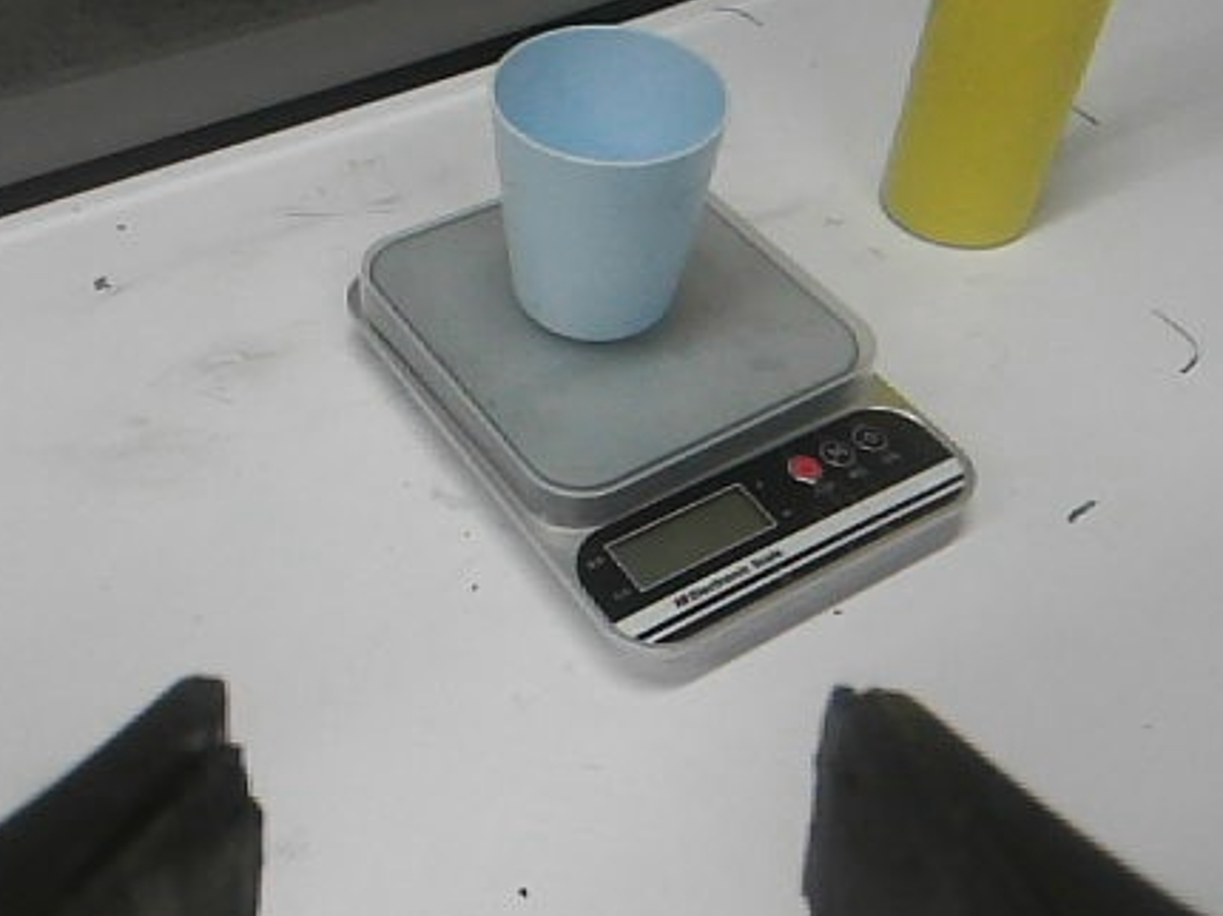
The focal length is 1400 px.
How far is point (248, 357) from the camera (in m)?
0.517
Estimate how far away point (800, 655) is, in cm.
43.8
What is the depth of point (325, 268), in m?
0.554
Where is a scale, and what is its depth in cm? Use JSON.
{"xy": [715, 473], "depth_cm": 45.8}
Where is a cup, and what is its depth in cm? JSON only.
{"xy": [610, 112], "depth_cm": 46.4}
